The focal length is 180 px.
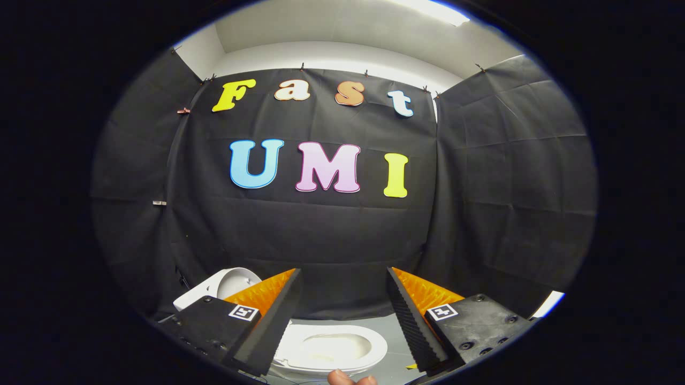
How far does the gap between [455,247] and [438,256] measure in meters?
0.147

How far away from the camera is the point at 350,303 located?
95.5 cm

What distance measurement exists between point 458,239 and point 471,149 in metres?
0.628

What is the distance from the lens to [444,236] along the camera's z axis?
3.181 feet

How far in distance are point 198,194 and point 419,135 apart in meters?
1.490

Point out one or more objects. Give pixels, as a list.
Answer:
- white toilet seat (326, 347)
- white lid (236, 282)

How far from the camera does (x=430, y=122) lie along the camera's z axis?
42.80 inches

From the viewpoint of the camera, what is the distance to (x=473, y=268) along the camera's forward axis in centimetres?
72.7

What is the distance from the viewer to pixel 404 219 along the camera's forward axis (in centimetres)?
102.0

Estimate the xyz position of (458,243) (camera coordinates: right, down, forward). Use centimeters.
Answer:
(67.2, 30.2, 86.9)

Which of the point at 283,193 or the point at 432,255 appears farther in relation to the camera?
the point at 432,255

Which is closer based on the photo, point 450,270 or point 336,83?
point 450,270

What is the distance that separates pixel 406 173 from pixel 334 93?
2.531 ft

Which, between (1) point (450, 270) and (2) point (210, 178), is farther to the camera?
(1) point (450, 270)

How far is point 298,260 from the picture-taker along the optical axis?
0.879m

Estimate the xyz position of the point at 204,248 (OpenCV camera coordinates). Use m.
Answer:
(-0.879, 0.349, 0.774)

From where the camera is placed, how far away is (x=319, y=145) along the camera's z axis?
0.928 metres

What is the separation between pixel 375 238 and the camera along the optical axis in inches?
38.45
